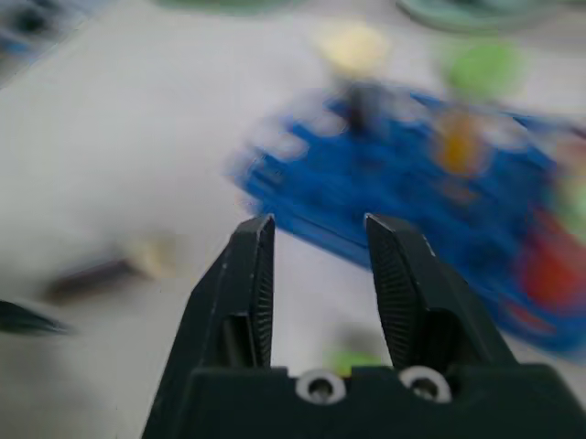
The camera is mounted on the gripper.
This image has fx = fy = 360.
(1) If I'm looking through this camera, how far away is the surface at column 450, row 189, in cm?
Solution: 22
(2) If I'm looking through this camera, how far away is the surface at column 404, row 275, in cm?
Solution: 7
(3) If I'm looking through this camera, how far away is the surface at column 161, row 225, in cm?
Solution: 29
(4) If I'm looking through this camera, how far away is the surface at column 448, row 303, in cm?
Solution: 7
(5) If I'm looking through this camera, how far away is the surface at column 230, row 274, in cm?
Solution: 7
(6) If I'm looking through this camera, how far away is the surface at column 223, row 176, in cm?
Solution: 31
